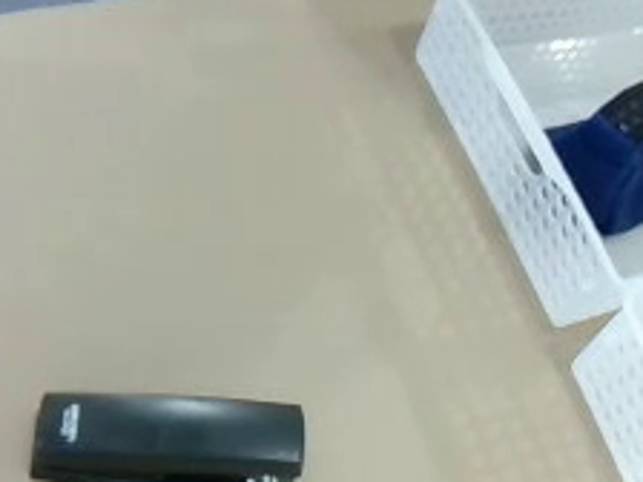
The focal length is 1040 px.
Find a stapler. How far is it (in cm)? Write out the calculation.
Location: (167, 449)
Edge pixels: (36, 430), (301, 460)
Size in the image = sqrt((301 - 36)**2 + (460 - 430)**2) = 267 px
Real size ~ 11.2 cm
Depth = focal length * real size / size in the image = 1040 * 11.2 / 267 = 43.6 cm
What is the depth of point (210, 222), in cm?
53.3
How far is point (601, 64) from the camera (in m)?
0.652
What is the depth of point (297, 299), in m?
0.526
